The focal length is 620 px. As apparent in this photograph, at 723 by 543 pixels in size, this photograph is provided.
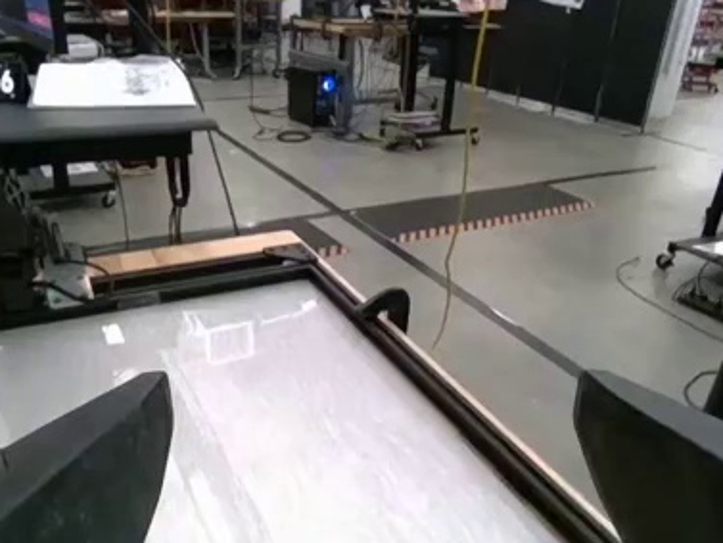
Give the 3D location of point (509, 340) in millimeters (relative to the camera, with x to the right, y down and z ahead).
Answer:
(568, 270, 2457)

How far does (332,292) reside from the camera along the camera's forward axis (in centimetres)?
79.9

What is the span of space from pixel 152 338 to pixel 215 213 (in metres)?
2.830

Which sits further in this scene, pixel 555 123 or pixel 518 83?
pixel 518 83

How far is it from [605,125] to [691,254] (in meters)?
3.164

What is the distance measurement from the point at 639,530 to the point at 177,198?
152.7cm

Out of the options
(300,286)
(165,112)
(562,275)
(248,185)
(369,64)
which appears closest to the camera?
(300,286)

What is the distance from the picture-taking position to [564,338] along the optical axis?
248.3cm

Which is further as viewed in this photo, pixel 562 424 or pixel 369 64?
pixel 369 64

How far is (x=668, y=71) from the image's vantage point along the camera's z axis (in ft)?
18.455

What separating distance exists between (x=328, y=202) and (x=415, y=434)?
325.7 centimetres

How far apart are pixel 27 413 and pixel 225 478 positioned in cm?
21.2

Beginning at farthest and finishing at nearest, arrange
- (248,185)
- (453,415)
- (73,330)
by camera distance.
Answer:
(248,185) → (73,330) → (453,415)

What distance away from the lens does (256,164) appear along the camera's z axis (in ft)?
14.562

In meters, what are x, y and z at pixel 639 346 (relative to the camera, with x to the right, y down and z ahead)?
(1.070, 0.292, 2.477)

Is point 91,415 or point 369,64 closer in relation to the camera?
point 91,415

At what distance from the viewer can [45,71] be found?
46.30 inches

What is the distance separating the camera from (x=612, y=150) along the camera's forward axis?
5.246 metres

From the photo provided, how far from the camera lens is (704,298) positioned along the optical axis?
2850mm

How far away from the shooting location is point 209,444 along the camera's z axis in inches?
21.06

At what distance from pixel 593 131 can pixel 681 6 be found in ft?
3.775

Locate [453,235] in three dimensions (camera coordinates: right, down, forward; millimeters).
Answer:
(480, -190, 3361)

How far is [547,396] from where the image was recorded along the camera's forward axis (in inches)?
83.74
